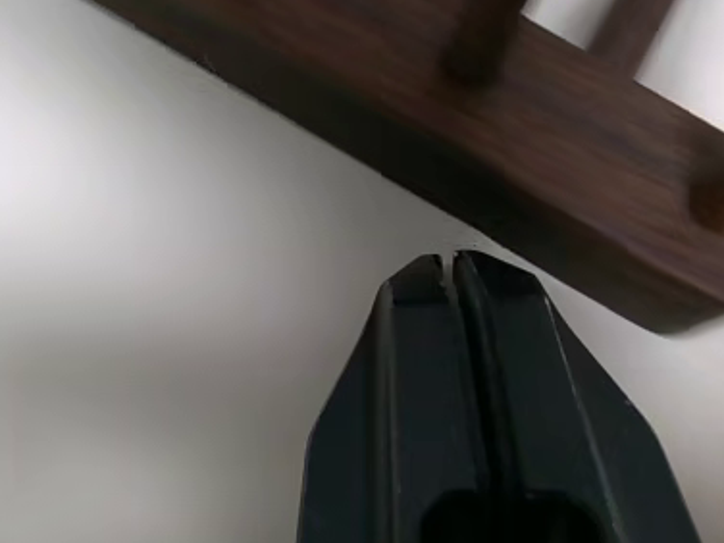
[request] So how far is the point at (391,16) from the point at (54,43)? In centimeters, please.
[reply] approx 5.1cm
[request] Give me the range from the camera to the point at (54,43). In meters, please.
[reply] Looks like 0.113m.
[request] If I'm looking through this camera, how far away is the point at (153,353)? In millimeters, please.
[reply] Maybe 105mm.
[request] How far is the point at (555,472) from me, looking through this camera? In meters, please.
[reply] 0.062m or so.
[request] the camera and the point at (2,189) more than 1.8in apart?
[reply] yes
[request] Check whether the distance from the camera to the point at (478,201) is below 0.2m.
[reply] yes
